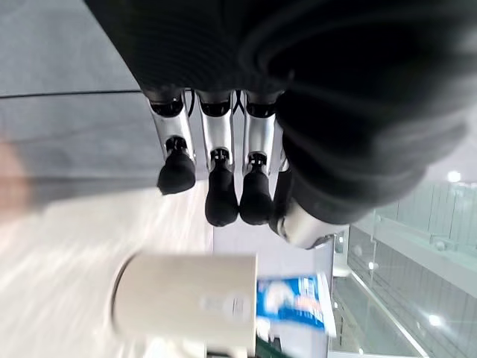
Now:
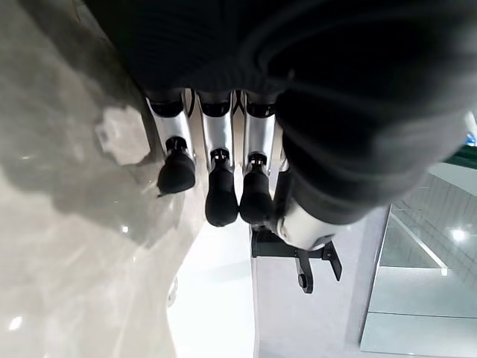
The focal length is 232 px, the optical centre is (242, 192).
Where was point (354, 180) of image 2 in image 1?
on the gripper
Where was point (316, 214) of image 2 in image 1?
on the gripper
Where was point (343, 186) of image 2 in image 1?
on the gripper
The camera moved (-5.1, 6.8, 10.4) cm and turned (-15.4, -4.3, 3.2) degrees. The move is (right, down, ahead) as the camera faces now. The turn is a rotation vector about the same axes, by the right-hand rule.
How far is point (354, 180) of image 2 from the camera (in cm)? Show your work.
In image 1: it moves with the camera, so can't triangulate
Depth ≈ 6.1 cm
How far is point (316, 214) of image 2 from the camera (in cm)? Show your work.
In image 1: it moves with the camera, so can't triangulate
Depth ≈ 8.4 cm
